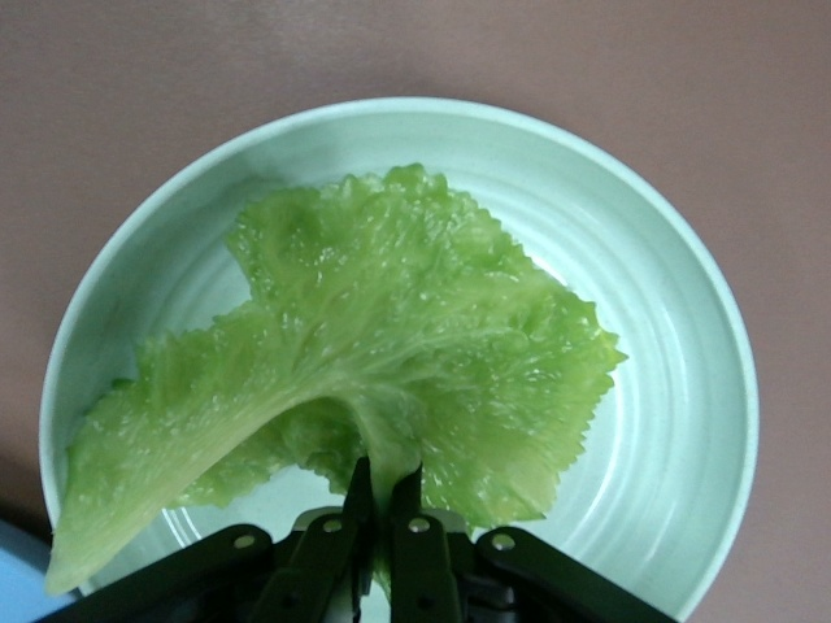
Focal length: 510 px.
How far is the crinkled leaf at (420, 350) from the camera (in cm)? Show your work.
Real span ~ 13.9 cm
Edge pixels: (100, 400), (599, 323)
Span in pixels = sqrt((599 - 100)**2 + (400 - 323)**2) = 505 px
Distance from the camera = focal length * real span / span in pixels = 510 * 13.9 / 505 = 14.0 cm
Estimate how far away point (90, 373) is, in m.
0.14
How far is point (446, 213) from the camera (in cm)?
13.6
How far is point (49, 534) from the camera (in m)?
0.16
